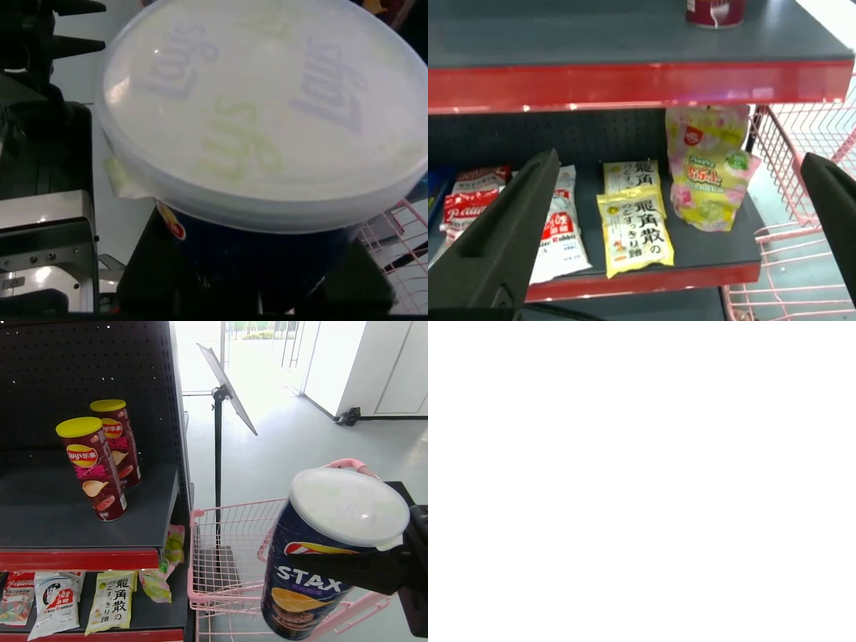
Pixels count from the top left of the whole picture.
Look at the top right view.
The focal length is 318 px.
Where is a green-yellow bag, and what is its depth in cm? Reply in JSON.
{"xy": [712, 165], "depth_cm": 54.4}
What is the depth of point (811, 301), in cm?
93.4
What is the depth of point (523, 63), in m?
0.276
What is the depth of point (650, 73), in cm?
28.3
